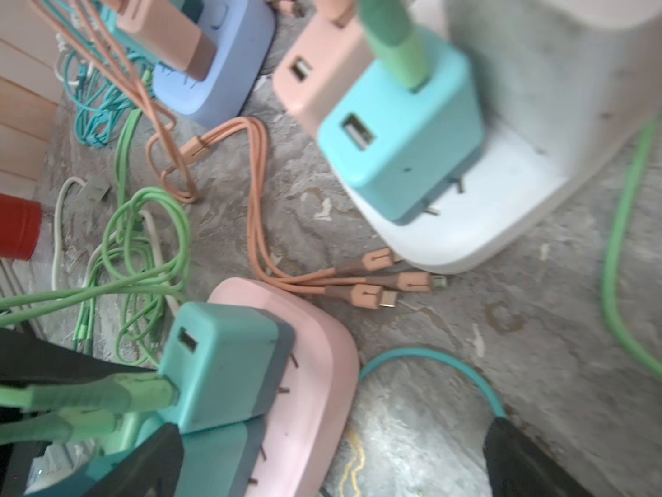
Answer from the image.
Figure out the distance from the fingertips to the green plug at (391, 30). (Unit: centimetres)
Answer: roughly 10.1 centimetres
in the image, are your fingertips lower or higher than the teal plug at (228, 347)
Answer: In the image, the fingertips appear lower than the teal plug at (228, 347).
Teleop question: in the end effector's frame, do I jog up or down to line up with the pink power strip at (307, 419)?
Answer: It's down.
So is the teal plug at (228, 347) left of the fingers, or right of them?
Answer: That's left.
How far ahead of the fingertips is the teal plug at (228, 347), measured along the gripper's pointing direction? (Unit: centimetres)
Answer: Approx. 2.5 centimetres.
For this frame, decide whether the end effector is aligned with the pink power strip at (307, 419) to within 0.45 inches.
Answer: no
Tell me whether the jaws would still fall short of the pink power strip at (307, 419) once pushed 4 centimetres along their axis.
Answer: no
